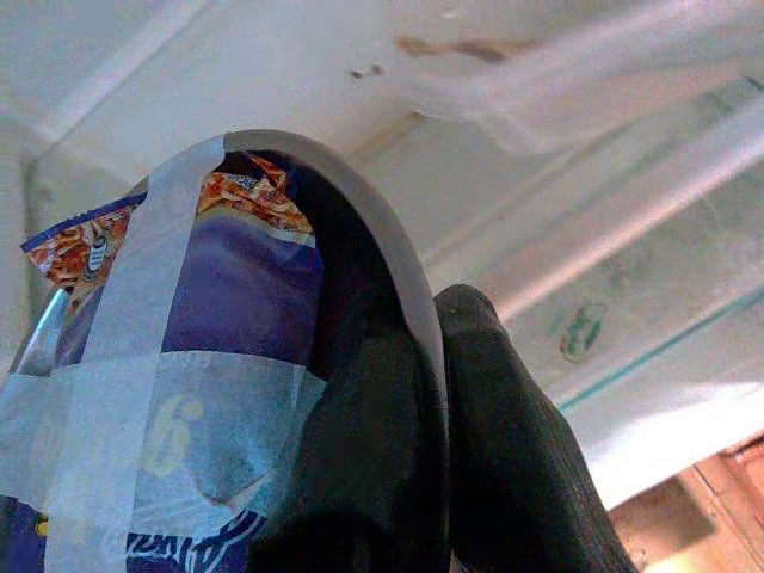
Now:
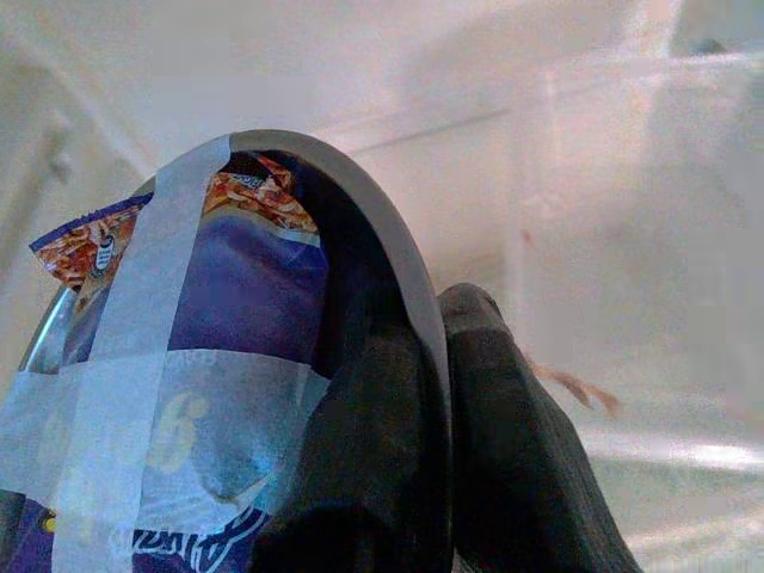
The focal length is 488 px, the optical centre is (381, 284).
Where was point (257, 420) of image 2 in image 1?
moved
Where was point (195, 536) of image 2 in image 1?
moved
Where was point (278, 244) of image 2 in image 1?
moved
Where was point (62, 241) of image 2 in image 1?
moved
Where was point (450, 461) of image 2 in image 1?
on the gripper
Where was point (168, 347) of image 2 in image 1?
moved
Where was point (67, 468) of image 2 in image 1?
moved
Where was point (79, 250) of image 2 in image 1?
moved
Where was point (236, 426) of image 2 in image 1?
moved
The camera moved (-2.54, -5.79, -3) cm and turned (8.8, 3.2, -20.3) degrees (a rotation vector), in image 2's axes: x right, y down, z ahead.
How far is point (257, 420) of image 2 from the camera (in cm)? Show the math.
In image 1: it moved, so can't triangulate
Depth by eye ≈ 8.9 cm
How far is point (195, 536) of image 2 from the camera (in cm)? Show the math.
In image 1: it moved, so can't triangulate
Depth by eye ≈ 7.9 cm
